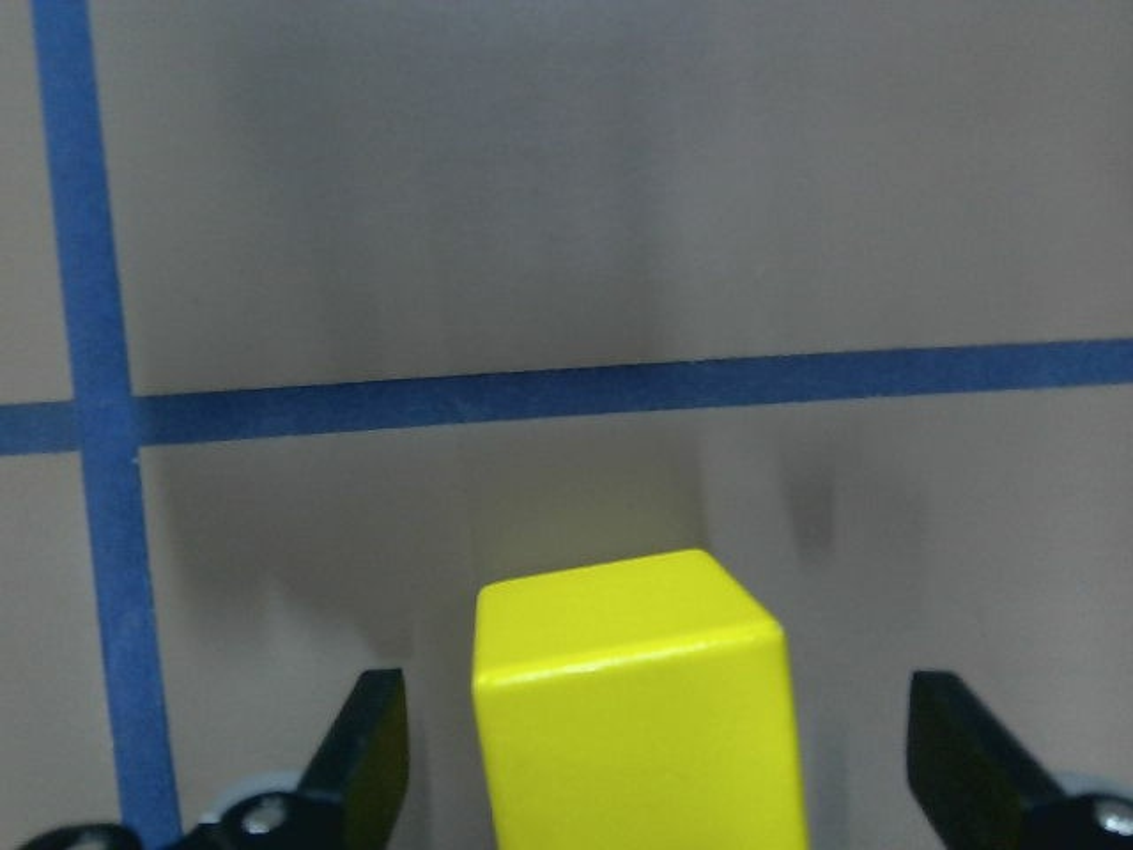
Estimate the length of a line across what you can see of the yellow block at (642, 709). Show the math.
True size ≈ 5.1 cm
Opposite edges: (477, 725), (792, 695)
Size in pixels = sqrt((792 - 477)^2 + (725 - 695)^2) = 316 px
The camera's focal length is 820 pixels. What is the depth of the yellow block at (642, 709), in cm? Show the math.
Distance = focal length * true size / size in pixels = 820 * 5.1 / 316 = 13.2 cm
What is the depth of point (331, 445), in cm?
16.8
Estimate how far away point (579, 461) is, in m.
0.17
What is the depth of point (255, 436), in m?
0.17
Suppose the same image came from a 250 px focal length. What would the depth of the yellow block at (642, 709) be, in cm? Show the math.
Distance = focal length * true size / size in pixels = 250 * 5.1 / 316 = 4.0 cm
